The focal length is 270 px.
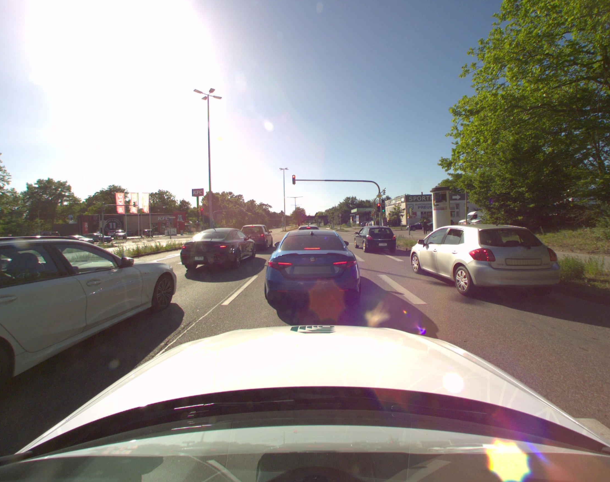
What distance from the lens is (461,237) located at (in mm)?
5996

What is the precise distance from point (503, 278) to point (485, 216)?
1373 cm

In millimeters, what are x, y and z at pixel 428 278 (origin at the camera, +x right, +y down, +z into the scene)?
(3446, 1010, 7508)

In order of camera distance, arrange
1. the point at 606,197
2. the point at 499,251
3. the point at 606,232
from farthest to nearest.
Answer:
the point at 606,197
the point at 606,232
the point at 499,251

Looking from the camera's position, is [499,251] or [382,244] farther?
[382,244]

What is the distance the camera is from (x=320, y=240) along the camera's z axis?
5.04 meters

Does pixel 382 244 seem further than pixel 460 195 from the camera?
No

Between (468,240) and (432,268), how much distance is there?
1.69 m

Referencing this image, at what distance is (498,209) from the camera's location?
14575 mm

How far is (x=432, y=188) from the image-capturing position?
22.4 metres

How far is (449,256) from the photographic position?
6291 mm

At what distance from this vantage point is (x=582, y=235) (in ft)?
35.8

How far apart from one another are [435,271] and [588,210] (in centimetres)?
921

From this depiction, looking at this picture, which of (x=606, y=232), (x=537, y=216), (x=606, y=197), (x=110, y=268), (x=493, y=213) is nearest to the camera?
(x=110, y=268)

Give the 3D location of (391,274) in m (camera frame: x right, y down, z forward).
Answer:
(2.58, 0.98, 8.02)

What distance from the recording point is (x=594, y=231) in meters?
10.2

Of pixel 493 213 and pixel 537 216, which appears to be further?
pixel 493 213

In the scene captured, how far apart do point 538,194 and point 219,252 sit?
1456 centimetres

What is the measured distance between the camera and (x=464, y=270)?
5701mm

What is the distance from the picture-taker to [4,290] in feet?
8.32

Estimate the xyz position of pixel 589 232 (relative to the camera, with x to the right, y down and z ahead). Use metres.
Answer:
(11.57, -0.34, 10.72)

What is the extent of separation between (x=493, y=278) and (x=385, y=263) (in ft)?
17.2

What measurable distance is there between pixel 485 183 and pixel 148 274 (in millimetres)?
17210
